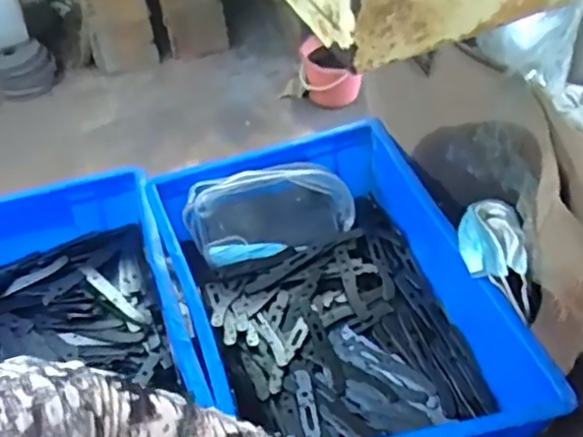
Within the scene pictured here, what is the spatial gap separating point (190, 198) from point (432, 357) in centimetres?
33.9

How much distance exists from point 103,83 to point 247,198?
1684mm

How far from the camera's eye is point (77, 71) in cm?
240.1

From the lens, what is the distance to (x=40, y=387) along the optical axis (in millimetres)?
274

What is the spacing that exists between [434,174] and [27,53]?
184.6 centimetres

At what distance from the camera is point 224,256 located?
0.785 meters

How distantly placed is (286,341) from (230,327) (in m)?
0.063

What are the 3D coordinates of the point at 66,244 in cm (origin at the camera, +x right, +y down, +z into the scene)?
(-28.9, 3.4, 81.2)

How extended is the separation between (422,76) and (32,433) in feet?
1.745

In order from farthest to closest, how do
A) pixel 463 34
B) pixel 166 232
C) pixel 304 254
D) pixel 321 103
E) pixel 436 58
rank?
pixel 321 103, pixel 304 254, pixel 166 232, pixel 436 58, pixel 463 34

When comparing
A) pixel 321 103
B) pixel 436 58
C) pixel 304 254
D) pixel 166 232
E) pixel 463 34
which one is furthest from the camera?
pixel 321 103

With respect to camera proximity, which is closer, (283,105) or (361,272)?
(361,272)

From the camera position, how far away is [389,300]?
29.25 inches

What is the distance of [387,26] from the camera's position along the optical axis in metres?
0.427

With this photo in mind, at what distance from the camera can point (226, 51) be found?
2328mm

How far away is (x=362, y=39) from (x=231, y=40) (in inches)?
77.59

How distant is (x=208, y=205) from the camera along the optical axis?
773 millimetres

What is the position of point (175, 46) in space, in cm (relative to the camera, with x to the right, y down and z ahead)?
(-42.4, -63.0, 233.0)

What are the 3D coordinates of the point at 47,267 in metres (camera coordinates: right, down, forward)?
(-0.315, 0.063, 0.816)

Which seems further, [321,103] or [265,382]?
[321,103]

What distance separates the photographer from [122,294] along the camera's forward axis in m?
0.749

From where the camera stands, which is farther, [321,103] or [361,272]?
[321,103]

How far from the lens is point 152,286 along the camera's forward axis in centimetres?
76.4
